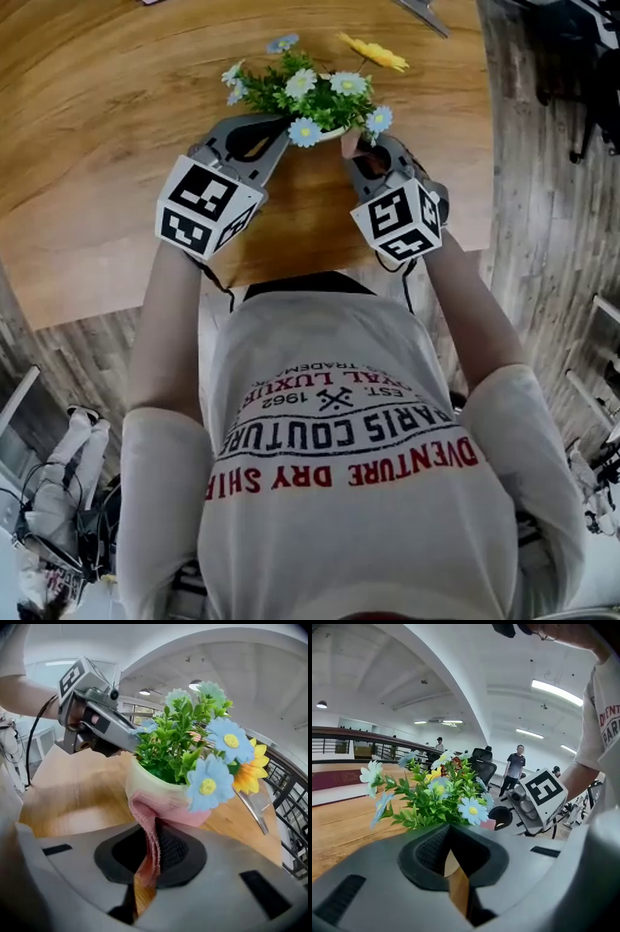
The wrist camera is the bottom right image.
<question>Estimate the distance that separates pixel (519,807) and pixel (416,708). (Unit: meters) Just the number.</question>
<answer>5.649</answer>
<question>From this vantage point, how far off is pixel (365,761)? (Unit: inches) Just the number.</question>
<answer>17.4</answer>
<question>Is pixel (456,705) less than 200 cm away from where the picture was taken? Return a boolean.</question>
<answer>false</answer>
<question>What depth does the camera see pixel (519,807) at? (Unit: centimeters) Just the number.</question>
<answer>16.4</answer>
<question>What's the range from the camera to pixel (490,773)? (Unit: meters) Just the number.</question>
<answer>1.316</answer>
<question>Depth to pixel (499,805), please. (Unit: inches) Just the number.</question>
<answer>7.7</answer>
